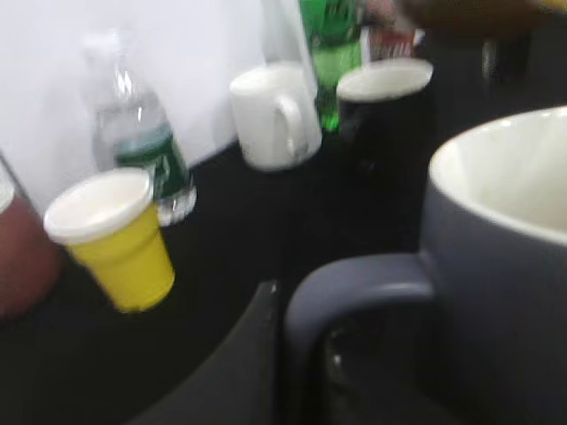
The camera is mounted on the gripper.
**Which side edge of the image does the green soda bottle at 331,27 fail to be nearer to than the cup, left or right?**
left

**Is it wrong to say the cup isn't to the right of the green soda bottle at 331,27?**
no

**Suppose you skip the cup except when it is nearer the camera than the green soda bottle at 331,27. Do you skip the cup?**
no

